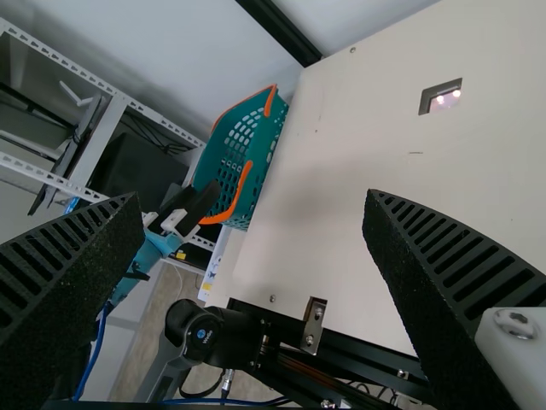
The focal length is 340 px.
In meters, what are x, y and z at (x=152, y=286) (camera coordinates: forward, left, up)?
(2.849, 1.035, -0.698)

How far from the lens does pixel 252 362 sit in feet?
1.919

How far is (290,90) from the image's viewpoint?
42.39 inches

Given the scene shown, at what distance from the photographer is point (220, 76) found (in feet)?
3.670

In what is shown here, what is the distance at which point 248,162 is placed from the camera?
770 mm

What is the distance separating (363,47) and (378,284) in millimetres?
521

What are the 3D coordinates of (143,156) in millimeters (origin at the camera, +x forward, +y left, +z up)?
(1326, 515, 190)

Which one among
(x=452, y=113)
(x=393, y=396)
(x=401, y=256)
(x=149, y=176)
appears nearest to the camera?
(x=401, y=256)

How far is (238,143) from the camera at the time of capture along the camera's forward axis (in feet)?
3.458

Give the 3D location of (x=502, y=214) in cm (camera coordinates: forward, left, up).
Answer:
(38.3, -26.5, -1.2)

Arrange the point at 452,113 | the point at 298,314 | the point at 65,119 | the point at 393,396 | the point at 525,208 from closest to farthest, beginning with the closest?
the point at 525,208, the point at 393,396, the point at 452,113, the point at 298,314, the point at 65,119

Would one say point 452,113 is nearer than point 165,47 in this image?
Yes

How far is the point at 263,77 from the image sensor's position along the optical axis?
1.055 meters

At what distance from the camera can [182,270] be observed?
2.613 meters

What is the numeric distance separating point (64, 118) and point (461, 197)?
1612 millimetres

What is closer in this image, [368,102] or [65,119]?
[368,102]

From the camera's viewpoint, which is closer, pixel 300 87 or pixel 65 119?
pixel 300 87

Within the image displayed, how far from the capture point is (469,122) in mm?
461

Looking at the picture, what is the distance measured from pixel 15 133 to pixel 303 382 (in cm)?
134.6

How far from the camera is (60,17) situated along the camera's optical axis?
1082mm

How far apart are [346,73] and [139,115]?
0.953 metres

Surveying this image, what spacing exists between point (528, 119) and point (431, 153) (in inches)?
4.70

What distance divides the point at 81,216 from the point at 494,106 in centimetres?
51.1
